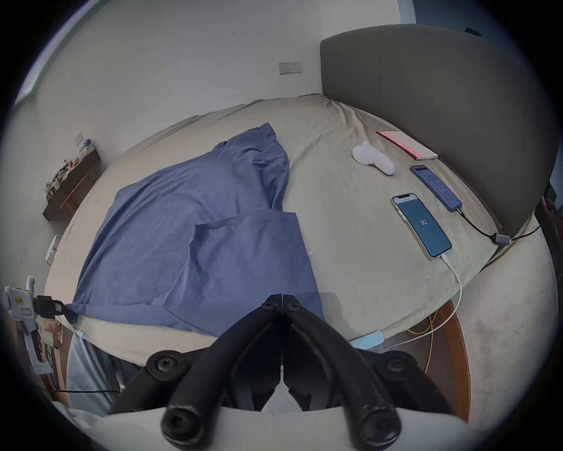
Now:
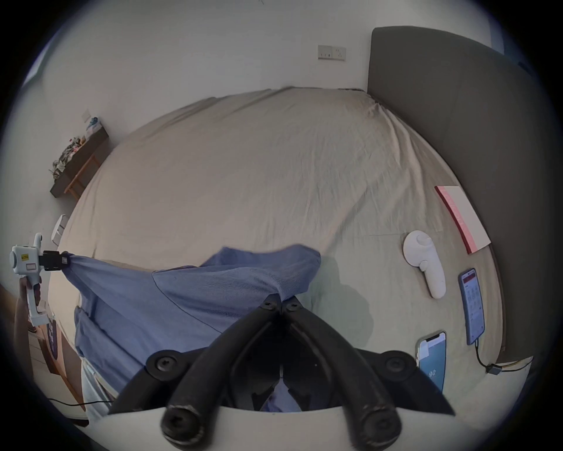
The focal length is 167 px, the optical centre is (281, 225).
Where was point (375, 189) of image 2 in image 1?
[327, 136]
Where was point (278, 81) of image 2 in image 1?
[249, 96]
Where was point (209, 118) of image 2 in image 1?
[198, 127]
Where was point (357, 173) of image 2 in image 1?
[313, 132]
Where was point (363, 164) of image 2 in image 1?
[317, 128]
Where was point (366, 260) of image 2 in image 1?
[326, 162]
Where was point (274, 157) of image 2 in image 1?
hidden
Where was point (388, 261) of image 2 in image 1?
[343, 162]
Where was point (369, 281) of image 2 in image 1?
[332, 170]
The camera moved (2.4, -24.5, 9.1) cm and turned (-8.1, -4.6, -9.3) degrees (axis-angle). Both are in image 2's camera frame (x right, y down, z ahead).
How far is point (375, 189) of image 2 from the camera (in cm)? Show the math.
Same point in image 1: (327, 136)
Lens distortion: too large to triangulate
Depth by eye ≈ 33.8 cm
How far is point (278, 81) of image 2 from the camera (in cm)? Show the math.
Same point in image 1: (249, 96)
Lens distortion: too large to triangulate
Depth by eye ≈ 81.9 cm
